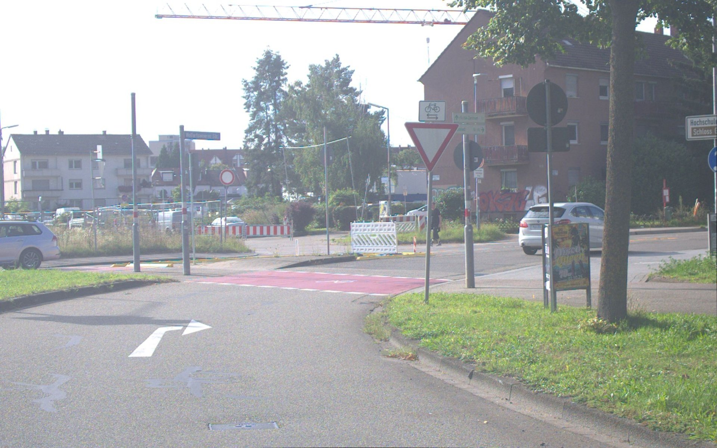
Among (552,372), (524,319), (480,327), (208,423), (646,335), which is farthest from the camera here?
(524,319)

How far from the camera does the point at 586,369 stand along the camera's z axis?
1112cm

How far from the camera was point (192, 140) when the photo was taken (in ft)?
102

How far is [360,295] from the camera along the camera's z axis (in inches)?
908

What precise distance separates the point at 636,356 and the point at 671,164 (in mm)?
63331

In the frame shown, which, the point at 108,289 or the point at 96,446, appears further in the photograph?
the point at 108,289

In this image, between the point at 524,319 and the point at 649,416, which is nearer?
the point at 649,416

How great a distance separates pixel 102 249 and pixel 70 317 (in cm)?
2478

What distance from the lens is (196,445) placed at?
27.4 feet

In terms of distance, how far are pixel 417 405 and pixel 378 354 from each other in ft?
12.6

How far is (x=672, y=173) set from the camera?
73368 millimetres

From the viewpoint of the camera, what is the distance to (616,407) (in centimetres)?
893

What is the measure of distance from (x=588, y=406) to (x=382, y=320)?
842cm

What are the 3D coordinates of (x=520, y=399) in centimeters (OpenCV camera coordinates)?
(130, 142, 1015)

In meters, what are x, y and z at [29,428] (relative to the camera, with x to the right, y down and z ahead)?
(-2.33, 1.48, 9.12)

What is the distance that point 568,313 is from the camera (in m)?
17.1

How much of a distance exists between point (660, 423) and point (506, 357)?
3.83 meters

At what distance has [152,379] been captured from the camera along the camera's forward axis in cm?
1186

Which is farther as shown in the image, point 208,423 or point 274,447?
point 208,423

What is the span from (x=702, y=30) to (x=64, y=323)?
9.54 meters

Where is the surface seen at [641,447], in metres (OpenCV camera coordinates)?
(1.78, 1.41, 7.99)

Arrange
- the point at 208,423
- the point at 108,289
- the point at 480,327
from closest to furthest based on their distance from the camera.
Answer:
the point at 208,423 → the point at 480,327 → the point at 108,289

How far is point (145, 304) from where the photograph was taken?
2142 centimetres
